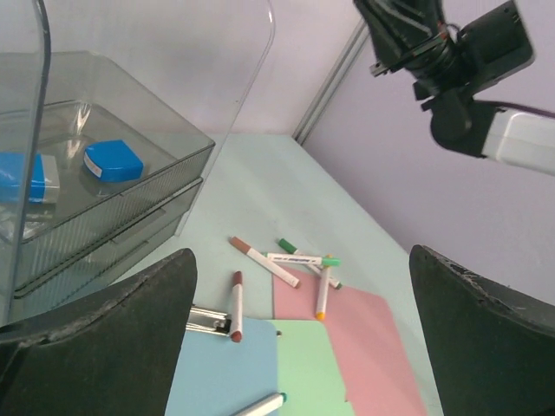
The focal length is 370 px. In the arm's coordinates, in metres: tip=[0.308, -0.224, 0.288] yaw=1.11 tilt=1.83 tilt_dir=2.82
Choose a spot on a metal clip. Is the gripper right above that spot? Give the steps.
Metal clip: at (209, 321)
Going straight down, the gripper lands: below the picture
Offset right in the picture ≈ 0.022 m
Offset up in the picture ≈ 0.165 m
Picture right, in the arm's axes = (cos(yaw), sin(yaw)) = (cos(1.11), sin(1.11)) = (0.445, 0.896)
Picture up, in the arm's axes = (-sin(yaw), cos(yaw)) = (-0.896, 0.445)
Move = offset right · picture right + offset up · picture up = 0.022 · (0.445, 0.896) + 0.165 · (-0.896, 0.445) = (-0.138, 0.093) m
Target = tip + move = (0.308, -0.224) + (-0.138, 0.093) = (0.170, -0.131) m
Length of the move = √((-0.138)² + 0.093²) = 0.166 m
Lined up (within 0.02 m)? 0.166 ≥ 0.02, so no
